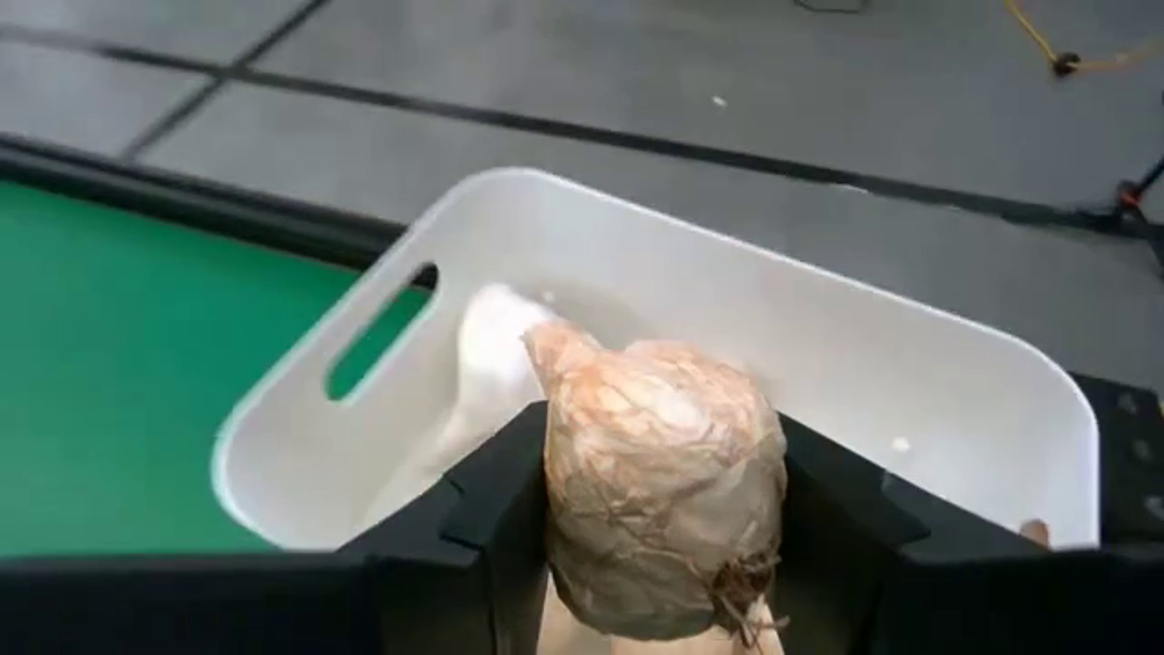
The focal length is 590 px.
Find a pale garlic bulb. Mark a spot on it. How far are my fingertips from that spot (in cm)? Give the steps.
Where the fingertips would meet: pixel (635, 430), depth ≈ 10.9 cm
Pale garlic bulb: pixel (664, 439), depth ≈ 7.8 cm
Forward = object depth - fingertip depth = 7.8 - 10.9 = -3.1 cm
Right of the fingertips ≈ 0.1 cm
Down from the fingertips ≈ -0.4 cm
Straight-line distance = sqrt(forward^2 + right^2 + down^2) = sqrt((-3.1)^2 + 0.1^2 + (-0.4)^2) = 3.1 cm
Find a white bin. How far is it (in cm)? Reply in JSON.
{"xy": [923, 388], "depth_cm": 19.7}
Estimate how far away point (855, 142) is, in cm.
176.0
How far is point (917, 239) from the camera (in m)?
1.52
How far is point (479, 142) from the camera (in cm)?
169.6
